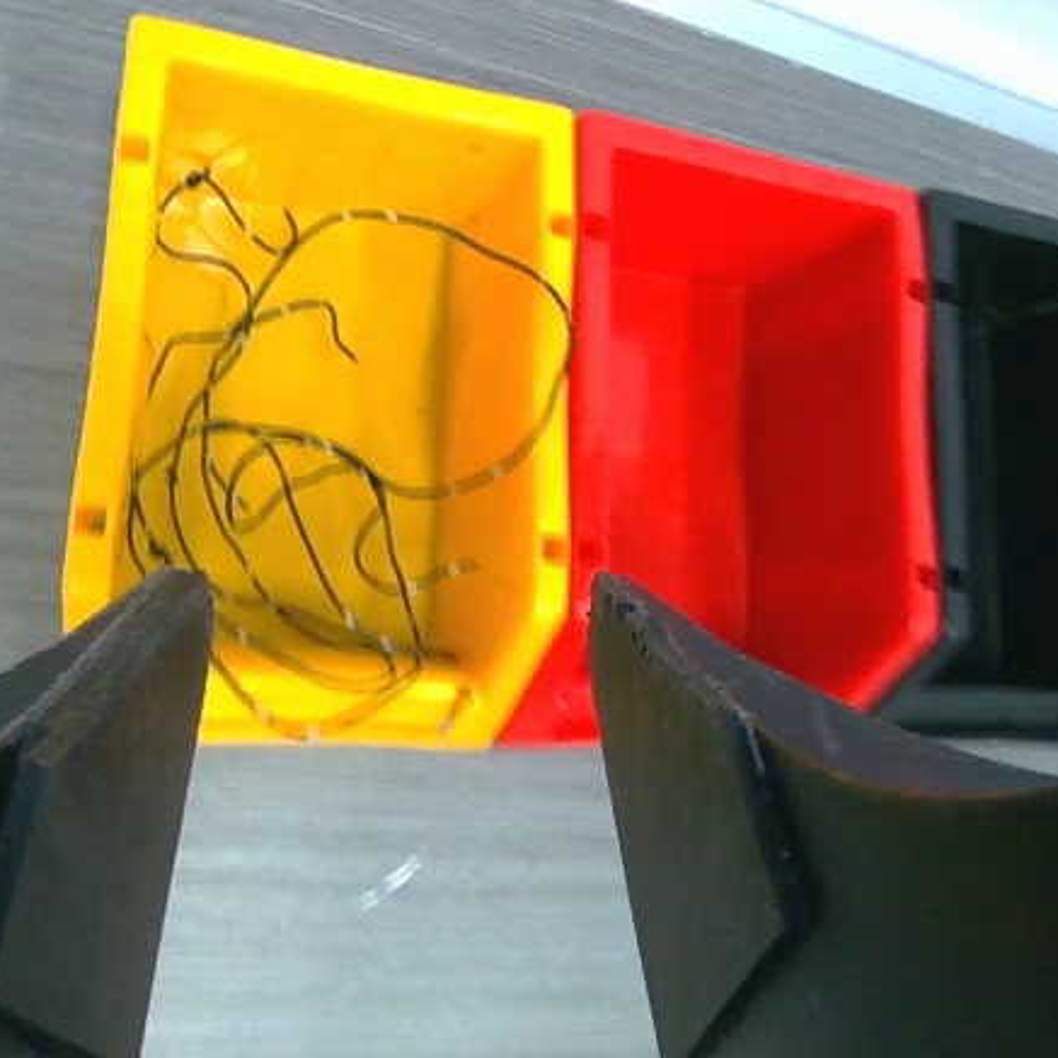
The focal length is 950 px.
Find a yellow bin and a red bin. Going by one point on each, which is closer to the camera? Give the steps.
Yellow bin: pixel (332, 337), depth ≈ 30.9 cm
Red bin: pixel (746, 422), depth ≈ 35.4 cm
Comparison: 30.9 < 35.4
Closer: yellow bin
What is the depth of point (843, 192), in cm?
28.7
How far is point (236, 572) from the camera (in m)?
0.290
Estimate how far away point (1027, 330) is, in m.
0.365
